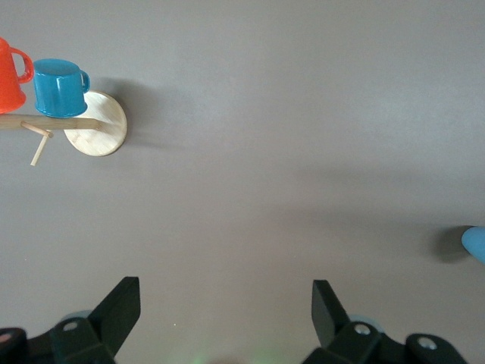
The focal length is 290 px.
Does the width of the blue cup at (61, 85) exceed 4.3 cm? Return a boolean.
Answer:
True
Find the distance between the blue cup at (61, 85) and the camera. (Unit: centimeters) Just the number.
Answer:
44.3
